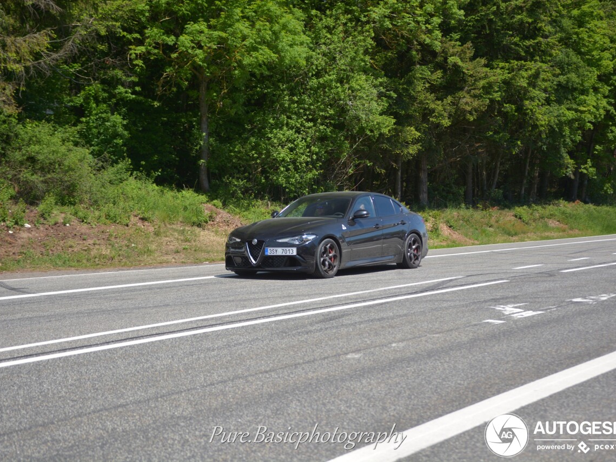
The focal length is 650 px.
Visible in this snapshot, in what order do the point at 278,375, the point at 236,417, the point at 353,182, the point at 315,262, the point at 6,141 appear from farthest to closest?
the point at 353,182
the point at 6,141
the point at 315,262
the point at 278,375
the point at 236,417

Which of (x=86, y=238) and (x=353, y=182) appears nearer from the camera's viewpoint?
(x=86, y=238)

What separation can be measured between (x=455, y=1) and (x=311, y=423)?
3172 centimetres

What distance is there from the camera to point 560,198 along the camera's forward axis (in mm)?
49275

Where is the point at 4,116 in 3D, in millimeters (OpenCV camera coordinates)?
(-8798, -3332, 18801)

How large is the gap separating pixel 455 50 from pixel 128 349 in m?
29.3

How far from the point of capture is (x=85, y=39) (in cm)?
2080

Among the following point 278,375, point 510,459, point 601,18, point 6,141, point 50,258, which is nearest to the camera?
point 510,459

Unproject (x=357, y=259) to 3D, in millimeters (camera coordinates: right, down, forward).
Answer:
(914, 532, 11923)

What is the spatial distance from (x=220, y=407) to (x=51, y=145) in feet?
54.8

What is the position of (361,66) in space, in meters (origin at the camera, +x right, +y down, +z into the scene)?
(2.27, -7.00, 27.57)

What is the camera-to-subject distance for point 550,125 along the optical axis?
123ft

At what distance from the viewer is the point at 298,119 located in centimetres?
2594

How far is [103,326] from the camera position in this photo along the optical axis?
6.90 metres

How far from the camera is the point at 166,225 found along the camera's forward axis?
19.3m

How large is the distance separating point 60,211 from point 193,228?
157 inches

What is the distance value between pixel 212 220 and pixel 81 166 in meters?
4.54

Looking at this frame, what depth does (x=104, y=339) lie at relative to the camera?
245 inches

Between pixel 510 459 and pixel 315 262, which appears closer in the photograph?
pixel 510 459

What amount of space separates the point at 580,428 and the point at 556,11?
3988 centimetres

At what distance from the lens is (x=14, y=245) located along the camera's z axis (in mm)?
15343

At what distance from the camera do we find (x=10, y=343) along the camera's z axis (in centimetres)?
613

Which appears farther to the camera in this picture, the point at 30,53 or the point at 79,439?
the point at 30,53
